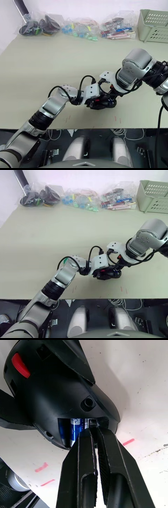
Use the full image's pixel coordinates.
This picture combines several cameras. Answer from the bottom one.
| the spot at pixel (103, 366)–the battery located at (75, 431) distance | 5.4 cm |
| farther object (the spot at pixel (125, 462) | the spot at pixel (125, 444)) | The spot at pixel (125, 444) |
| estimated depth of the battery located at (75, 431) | 10.9 cm |
